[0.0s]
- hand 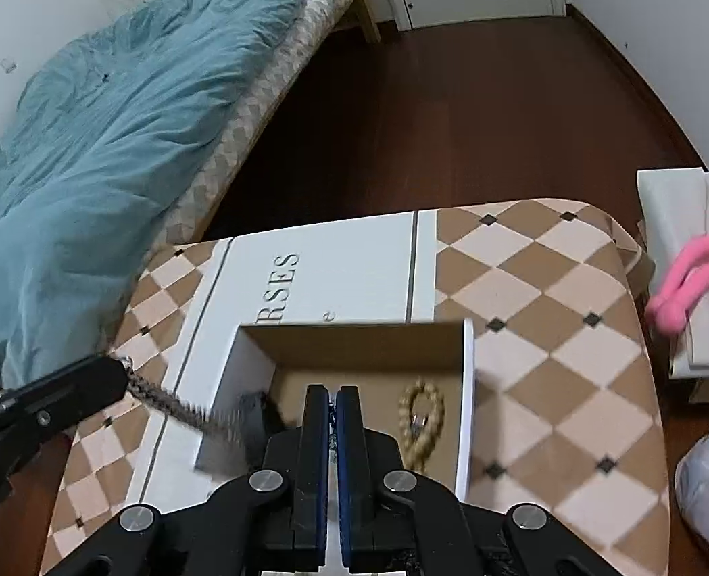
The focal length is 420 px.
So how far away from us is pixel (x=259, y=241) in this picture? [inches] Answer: Roughly 18.9 in from the viewpoint.
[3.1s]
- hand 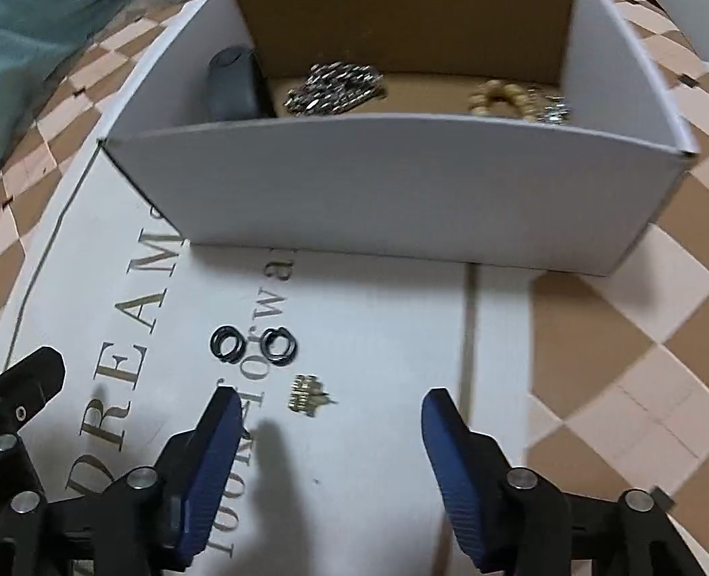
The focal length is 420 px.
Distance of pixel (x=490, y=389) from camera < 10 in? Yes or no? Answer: yes
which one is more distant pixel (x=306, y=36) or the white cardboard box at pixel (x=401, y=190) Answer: Looks like pixel (x=306, y=36).
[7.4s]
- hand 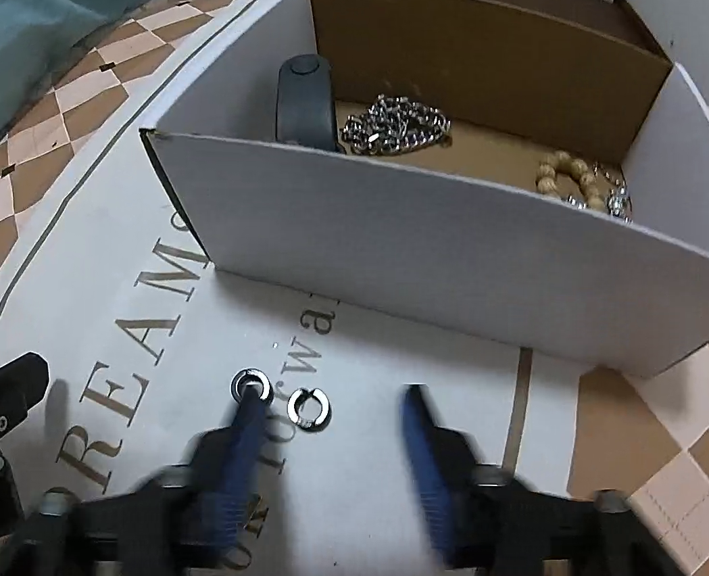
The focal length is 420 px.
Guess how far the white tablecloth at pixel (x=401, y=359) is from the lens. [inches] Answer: About 5.4 in.
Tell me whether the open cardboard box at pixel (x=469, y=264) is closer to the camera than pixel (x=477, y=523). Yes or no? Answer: no
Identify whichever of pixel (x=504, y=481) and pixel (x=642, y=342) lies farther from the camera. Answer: Pixel (x=642, y=342) is further away.
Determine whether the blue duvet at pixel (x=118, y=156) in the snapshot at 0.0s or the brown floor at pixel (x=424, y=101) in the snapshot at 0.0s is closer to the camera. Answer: The nearer one is the blue duvet.
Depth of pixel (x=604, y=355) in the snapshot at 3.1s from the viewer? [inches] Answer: Looks like 5.0 in.
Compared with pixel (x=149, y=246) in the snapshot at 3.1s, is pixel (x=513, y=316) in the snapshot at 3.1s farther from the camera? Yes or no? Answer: no
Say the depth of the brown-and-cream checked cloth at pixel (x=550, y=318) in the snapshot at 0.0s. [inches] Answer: The depth is 12.4 in.
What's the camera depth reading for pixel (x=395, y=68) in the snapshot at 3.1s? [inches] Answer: It's 7.9 in away.
